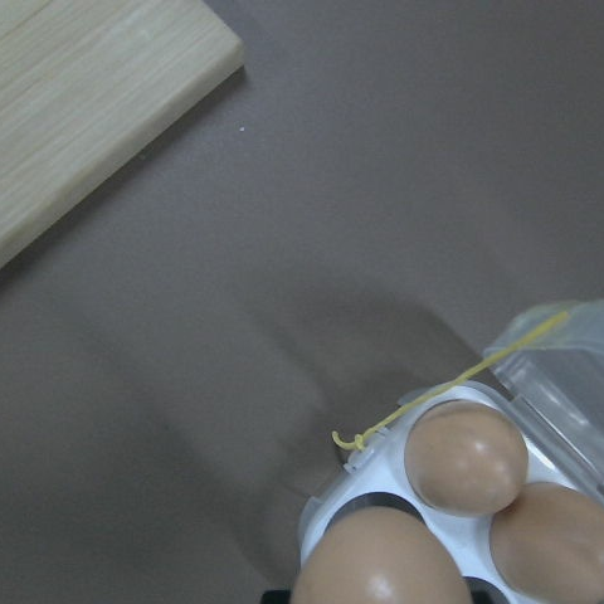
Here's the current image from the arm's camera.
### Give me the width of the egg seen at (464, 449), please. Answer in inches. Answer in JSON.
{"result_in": 1.7}

